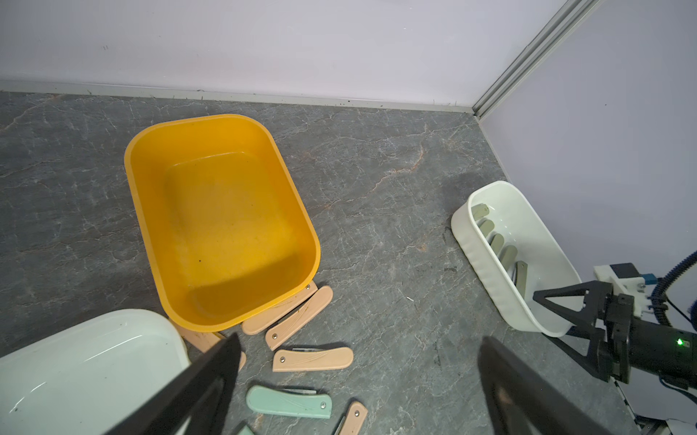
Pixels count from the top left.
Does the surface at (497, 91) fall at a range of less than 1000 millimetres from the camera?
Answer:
yep
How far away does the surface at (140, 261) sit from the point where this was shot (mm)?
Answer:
294 millimetres
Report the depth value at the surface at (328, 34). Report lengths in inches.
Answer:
16.4 inches
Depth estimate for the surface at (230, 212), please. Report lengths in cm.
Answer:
34.7 centimetres
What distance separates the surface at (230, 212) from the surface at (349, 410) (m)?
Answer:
0.284 metres
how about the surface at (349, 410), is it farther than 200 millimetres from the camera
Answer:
yep
